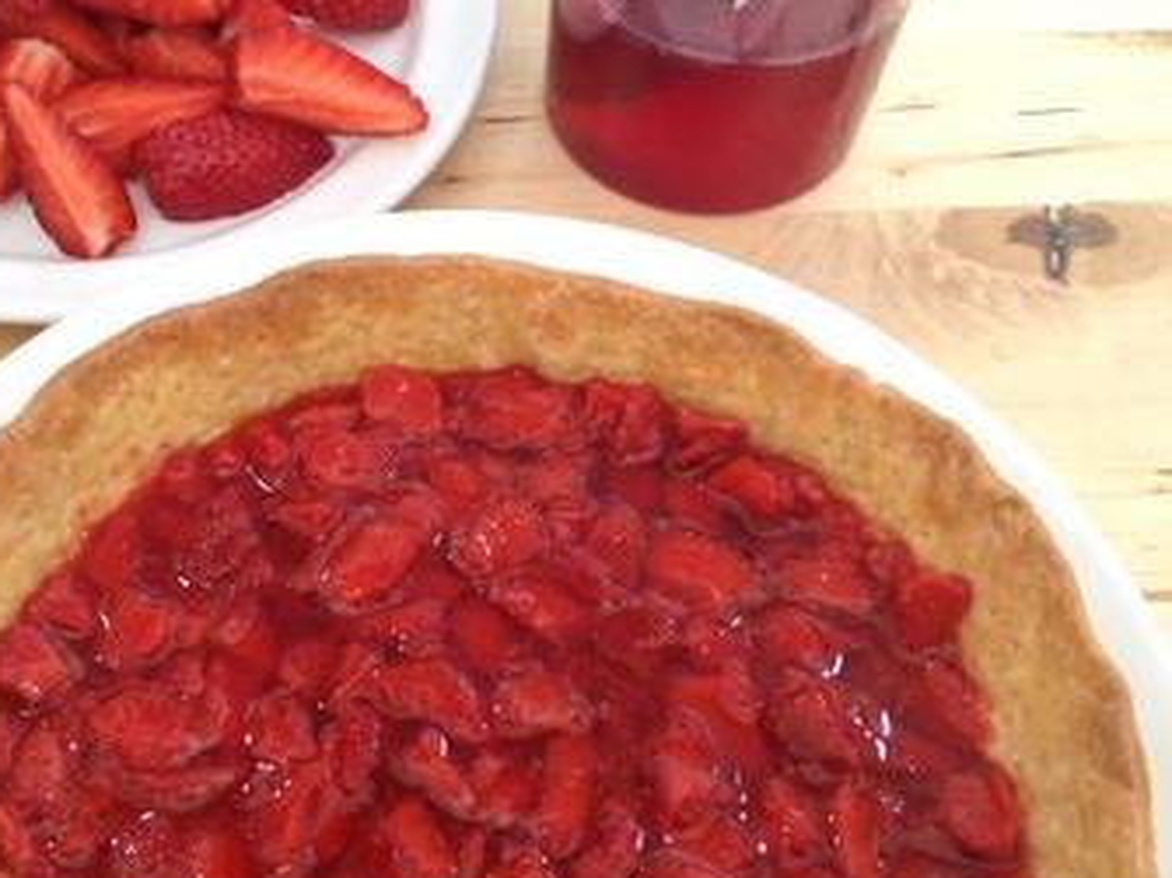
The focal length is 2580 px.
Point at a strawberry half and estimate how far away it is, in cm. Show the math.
Position in the image: (323, 85)
Edges: (236, 57), (428, 120)
Apparent span = sqrt((428 - 236)^2 + (120 - 57)^2) = 202 px
Actual span ≈ 4.2 cm
Depth = focal length * actual span / apparent span = 2580 * 4.2 / 202 = 53.6 cm
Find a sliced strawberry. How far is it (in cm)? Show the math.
Position in the image: (229, 162)
Edges: (141, 173), (330, 148)
Apparent span = sqrt((330 - 141)^2 + (173 - 148)^2) = 191 px
Actual span ≈ 4.0 cm
Depth = focal length * actual span / apparent span = 2580 * 4.0 / 191 = 54.0 cm
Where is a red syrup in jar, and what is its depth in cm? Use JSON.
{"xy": [708, 43], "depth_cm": 51.1}
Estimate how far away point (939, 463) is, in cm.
45.7
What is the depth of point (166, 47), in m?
0.56
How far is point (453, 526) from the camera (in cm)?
45.8
